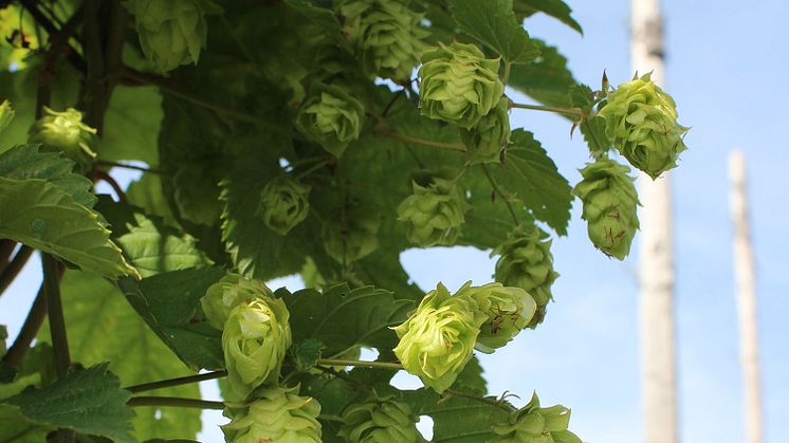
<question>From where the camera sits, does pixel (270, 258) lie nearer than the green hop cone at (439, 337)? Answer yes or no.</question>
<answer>No</answer>
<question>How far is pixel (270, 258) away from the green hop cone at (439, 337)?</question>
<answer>The distance is about 20.0 centimeters.</answer>
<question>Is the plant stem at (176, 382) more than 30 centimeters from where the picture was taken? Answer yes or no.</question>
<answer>Yes</answer>
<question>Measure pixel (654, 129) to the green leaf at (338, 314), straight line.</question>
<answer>~13.8 centimeters</answer>
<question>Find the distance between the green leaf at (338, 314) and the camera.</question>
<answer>About 64.4 centimeters.</answer>
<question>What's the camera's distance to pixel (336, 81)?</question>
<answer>Roughly 71.8 centimeters.</answer>
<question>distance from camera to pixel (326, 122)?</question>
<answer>69.6 centimeters.</answer>
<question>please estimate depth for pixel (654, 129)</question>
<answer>The depth is 63.1 centimeters.</answer>
